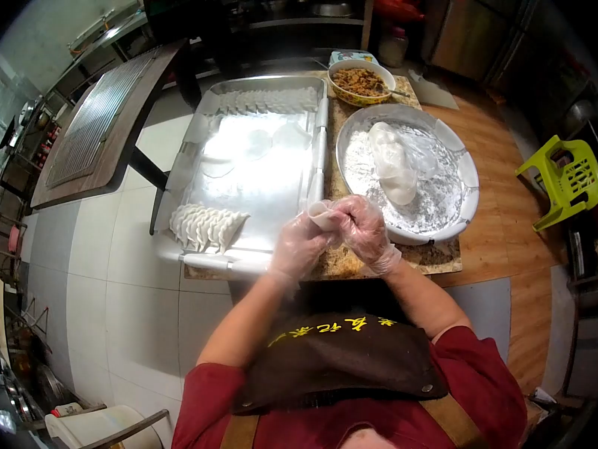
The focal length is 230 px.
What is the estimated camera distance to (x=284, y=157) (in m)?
0.573

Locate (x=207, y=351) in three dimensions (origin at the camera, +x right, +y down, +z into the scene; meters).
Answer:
(-0.148, 0.205, 0.310)

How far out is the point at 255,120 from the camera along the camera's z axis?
628 mm

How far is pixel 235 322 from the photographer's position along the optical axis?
323 mm

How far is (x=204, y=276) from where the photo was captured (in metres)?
0.500

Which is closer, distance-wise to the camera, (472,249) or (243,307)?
(243,307)

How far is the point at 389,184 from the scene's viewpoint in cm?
49.1

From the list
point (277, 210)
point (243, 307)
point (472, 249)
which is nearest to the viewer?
point (243, 307)

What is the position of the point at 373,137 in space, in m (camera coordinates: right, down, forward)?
(0.190, -0.223, 0.537)

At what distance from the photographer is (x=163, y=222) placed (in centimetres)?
51.4

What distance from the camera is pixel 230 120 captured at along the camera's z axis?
0.636 meters

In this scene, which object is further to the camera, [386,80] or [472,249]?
[472,249]

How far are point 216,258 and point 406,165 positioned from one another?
1.576ft

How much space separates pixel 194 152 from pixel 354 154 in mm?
442

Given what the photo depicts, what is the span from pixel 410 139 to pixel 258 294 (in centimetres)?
55.2

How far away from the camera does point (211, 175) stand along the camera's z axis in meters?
0.581

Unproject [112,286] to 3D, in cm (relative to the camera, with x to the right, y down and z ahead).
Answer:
(-108.7, 34.9, 97.4)

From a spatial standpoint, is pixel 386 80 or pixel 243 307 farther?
pixel 386 80

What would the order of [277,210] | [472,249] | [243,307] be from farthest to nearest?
[472,249] → [277,210] → [243,307]

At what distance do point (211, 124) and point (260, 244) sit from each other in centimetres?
39.3

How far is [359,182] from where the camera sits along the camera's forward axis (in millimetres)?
512

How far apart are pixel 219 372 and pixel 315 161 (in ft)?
1.595

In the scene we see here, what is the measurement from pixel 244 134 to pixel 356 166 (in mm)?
326
